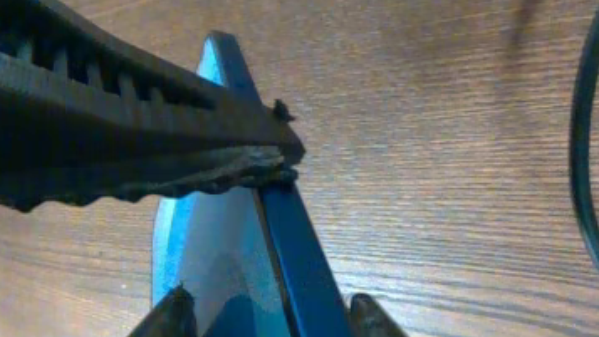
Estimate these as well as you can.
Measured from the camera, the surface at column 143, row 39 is 0.296 m away.
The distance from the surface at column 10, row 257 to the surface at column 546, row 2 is 0.424 m.
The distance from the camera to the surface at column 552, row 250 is 0.174 m.
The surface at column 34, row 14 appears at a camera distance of 0.076 m.
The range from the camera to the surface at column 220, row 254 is 0.102 m.
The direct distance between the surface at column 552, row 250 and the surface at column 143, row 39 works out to 0.227 m.
